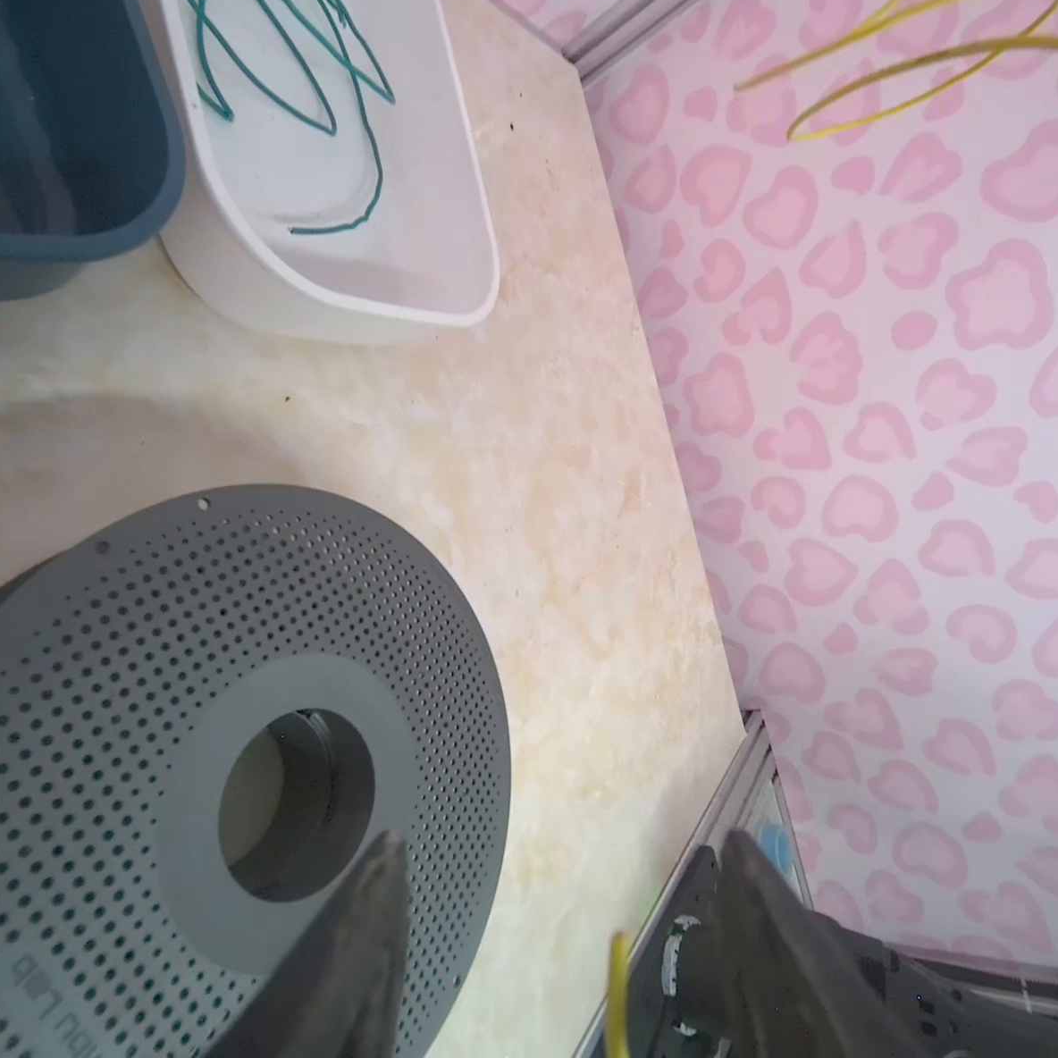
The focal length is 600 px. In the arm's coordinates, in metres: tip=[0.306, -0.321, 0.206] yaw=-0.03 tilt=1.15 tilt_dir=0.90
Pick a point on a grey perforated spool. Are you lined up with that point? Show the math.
Grey perforated spool: at (24, 921)
Where the gripper would land, going straight down: (173, 826)
Offset right in the picture ≈ -0.029 m
Offset up in the picture ≈ -0.017 m
Picture right, in the arm's axes = (cos(yaw), sin(yaw)) = (cos(-0.03), sin(-0.03)) = (1.000, -0.030)
Picture up, in the arm's axes = (-sin(yaw), cos(yaw)) = (0.030, 1.000)
Move = offset right × picture right + offset up × picture up = -0.029 × (1.000, -0.030) + (-0.017) × (0.030, 1.000) = (-0.030, -0.016) m
New position = tip + move = (0.306, -0.321) + (-0.030, -0.016) = (0.276, -0.337) m
Length of the move = √((-0.030)² + (-0.016)²) = 0.034 m
Lined up (within 0.02 m)? 0.034 ≥ 0.02, so no
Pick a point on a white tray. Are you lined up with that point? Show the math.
White tray: at (399, 278)
Where the gripper would land, going straight down: (173, 826)
Offset right in the picture ≈ 0.093 m
Offset up in the picture ≈ 0.270 m
Picture right, in the arm's axes = (cos(yaw), sin(yaw)) = (cos(-0.03), sin(-0.03)) = (1.000, -0.030)
Picture up, in the arm's axes = (-sin(yaw), cos(yaw)) = (0.030, 1.000)
Move = offset right × picture right + offset up × picture up = 0.093 × (1.000, -0.030) + 0.270 × (0.030, 1.000) = (0.101, 0.267) m
New position = tip + move = (0.306, -0.321) + (0.101, 0.267) = (0.407, -0.054) m
Length of the move = √(0.101² + 0.267²) = 0.285 m
Lined up (within 0.02 m)? 0.285 ≥ 0.02, so no
